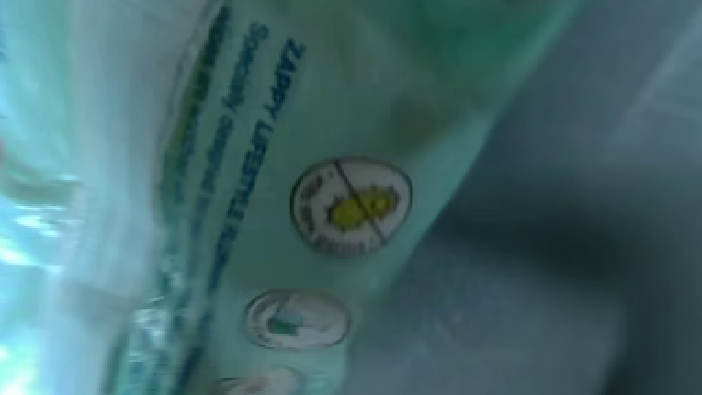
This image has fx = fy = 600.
From this vantage point, how far off is point (223, 151)? Give it in m.
0.074
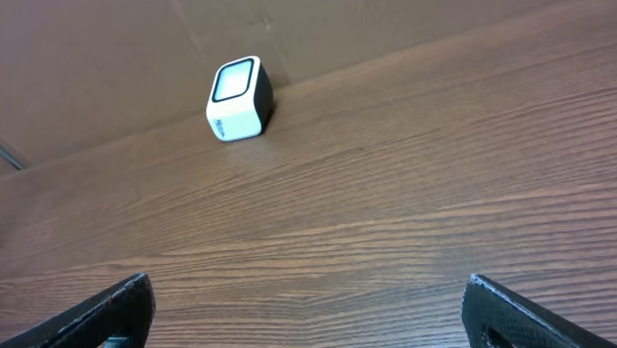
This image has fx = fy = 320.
From this vantage point, how far off is point (222, 188)? Give it in m.
0.443
